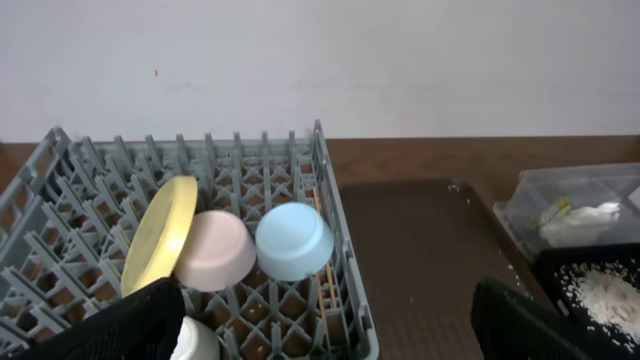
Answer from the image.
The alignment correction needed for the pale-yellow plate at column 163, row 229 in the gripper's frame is 0.183 m left and 0.143 m down.
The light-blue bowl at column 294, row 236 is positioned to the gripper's left.
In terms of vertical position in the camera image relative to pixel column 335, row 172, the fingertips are further down.
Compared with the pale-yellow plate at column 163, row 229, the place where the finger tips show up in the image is lower.
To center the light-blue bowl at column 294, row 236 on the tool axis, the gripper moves 0.039 m left and 0.195 m down.
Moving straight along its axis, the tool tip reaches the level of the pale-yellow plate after 0.239 m.
